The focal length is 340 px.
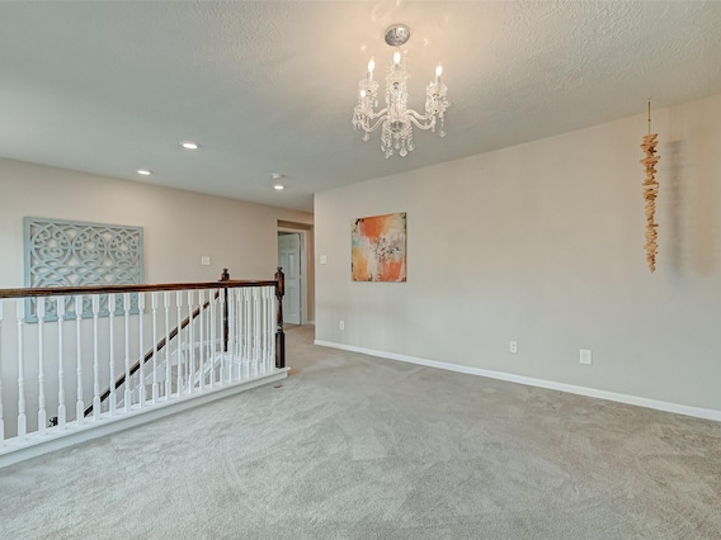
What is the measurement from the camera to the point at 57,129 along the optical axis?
9.00ft

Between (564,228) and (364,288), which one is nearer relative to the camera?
(564,228)

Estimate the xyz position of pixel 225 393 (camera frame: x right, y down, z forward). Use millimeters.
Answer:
(-1189, 1084, 2905)

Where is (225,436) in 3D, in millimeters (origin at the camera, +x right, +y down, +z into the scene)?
(-910, 1118, 2223)

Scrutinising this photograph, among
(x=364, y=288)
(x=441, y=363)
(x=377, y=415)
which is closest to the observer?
(x=377, y=415)

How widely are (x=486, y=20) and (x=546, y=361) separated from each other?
2.81 m

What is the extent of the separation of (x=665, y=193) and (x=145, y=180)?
18.0 ft

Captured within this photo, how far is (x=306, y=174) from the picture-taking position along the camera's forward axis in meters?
4.15

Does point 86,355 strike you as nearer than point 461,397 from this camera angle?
No

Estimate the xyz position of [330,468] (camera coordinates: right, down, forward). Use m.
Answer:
(-0.17, 1.11, 1.89)

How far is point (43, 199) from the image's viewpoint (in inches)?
143

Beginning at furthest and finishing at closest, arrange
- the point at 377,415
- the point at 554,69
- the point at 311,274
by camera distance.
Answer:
the point at 311,274, the point at 377,415, the point at 554,69

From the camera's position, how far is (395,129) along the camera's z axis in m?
2.07

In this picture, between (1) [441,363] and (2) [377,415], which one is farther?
(1) [441,363]

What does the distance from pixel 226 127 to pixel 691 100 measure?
3.54m

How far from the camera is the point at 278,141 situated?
309 cm

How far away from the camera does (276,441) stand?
216 centimetres

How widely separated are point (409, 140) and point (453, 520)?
2075mm

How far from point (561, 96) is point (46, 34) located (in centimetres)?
310

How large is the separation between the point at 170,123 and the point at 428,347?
11.1ft

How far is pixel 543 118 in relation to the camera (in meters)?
2.77

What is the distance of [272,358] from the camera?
11.4 feet

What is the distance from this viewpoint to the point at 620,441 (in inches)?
87.5
